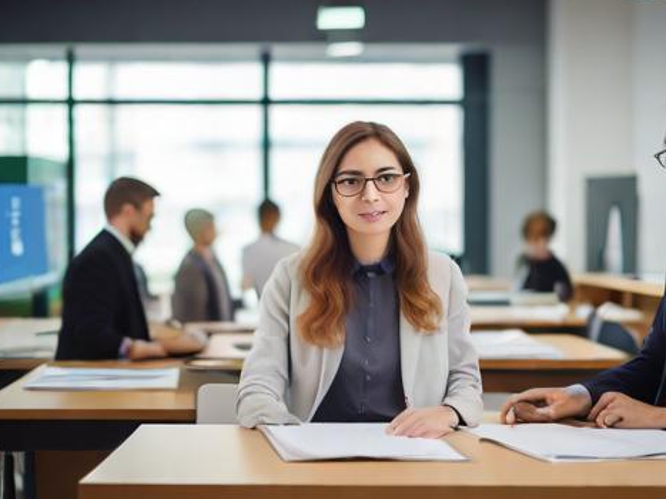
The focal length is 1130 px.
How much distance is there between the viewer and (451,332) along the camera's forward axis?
2.95 metres

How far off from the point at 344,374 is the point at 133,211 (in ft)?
7.04

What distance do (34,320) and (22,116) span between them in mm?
5370

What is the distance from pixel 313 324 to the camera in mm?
2796

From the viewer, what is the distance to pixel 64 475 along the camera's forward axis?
13.5ft

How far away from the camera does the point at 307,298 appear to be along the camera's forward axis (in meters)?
2.84

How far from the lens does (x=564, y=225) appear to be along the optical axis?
35.5 feet

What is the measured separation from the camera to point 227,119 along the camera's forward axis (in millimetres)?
11401

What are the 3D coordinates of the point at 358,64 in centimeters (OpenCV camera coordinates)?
(26, -187, 1145)

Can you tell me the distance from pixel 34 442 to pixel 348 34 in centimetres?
826

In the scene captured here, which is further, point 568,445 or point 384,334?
point 384,334

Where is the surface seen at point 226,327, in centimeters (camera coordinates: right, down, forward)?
(-57, 41, 606)

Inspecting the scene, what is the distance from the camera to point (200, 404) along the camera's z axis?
127 inches

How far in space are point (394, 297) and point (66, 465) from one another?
175cm

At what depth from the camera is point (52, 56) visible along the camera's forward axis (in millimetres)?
11285

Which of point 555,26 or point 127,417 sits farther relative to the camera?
point 555,26

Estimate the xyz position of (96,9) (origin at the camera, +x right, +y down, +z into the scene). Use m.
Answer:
(-2.32, -2.35, 11.18)

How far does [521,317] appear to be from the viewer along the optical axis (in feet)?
20.1

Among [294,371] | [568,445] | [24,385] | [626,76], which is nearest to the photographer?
[568,445]

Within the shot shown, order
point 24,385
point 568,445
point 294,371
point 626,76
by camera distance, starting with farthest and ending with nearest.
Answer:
point 626,76 → point 24,385 → point 294,371 → point 568,445

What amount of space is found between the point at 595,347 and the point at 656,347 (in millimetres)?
1923

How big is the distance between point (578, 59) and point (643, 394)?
8521 millimetres

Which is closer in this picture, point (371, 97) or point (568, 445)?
point (568, 445)
